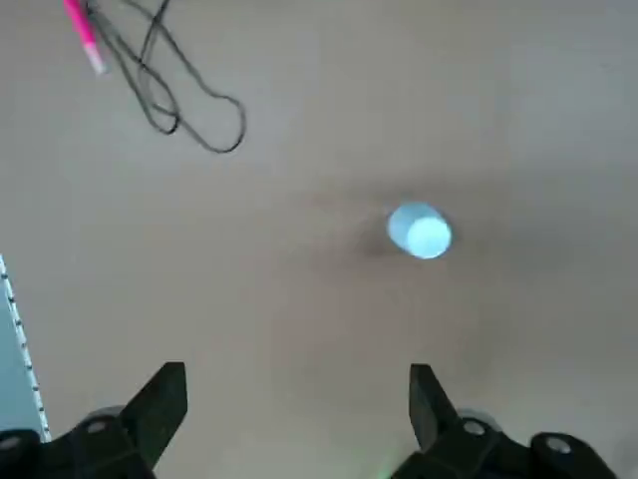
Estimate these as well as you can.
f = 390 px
how far should the hand go to the side and up or down to be in front of the blue IKEA cup

It needs 13.0 cm to the right and 2.5 cm up.

Along the line the hand is pointing, how far ahead of the fingertips does the blue IKEA cup lie?

Close to 35.3 cm.

